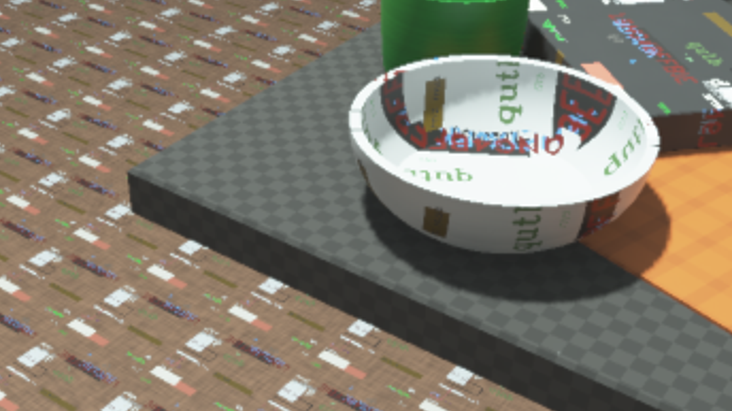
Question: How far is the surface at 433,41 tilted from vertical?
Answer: about 2 degrees

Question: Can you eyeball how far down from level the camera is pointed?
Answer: about 34 degrees

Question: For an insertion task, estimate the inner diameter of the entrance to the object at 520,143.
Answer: about 0.127 meters

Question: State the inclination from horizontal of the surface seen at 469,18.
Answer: about 89 degrees

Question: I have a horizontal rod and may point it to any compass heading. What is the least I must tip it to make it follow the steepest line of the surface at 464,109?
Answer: about 56 degrees

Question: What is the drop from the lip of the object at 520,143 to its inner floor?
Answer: about 0.035 meters

